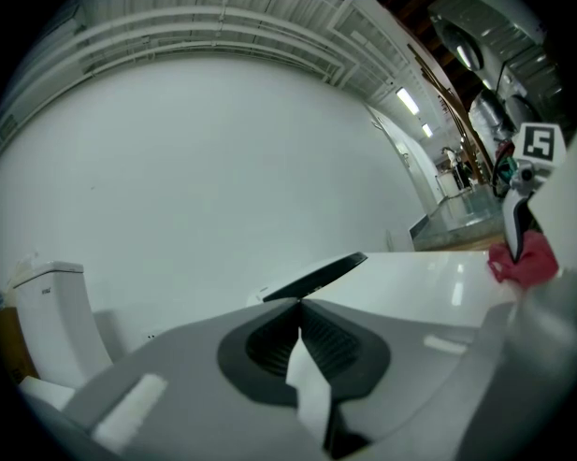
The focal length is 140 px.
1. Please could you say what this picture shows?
It shows a fisheye view from a gripper in a room with a white wall, exposed ceiling pipes and a white surface.
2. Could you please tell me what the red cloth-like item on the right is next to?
The red cloth-like item is next to a gripper-like device that has a black-and-white square marker above it.
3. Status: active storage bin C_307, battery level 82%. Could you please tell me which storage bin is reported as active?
Storage bin C_307.
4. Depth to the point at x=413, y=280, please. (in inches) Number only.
6.8
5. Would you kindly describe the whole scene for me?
This is a tilted, wide-angle view of an indoor space with a large plain white wall and pipes running along the ceiling. A grey and black gripper fills the bottom of the view, with a white surface beyond it. A white bin-like container stands at the left, and the right side is cluttered with equipment and a red item.
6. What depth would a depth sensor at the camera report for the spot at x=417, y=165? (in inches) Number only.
71.6
